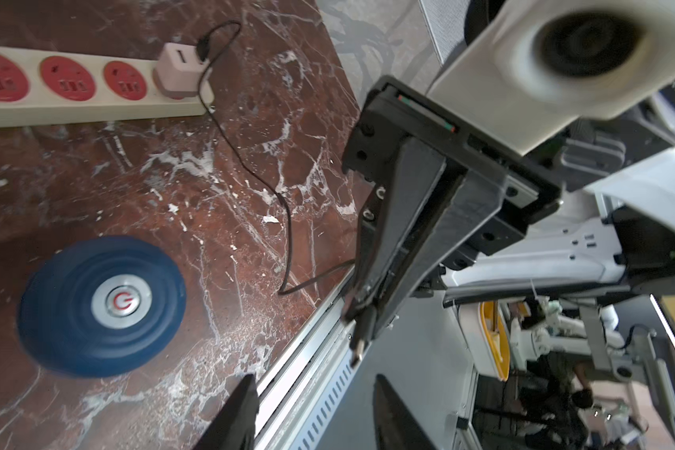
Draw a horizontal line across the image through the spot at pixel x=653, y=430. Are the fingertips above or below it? above
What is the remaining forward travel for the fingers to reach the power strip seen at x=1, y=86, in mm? roughly 165 mm
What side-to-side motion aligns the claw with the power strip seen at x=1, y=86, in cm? 23.6 cm to the left
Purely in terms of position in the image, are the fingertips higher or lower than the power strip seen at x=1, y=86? lower
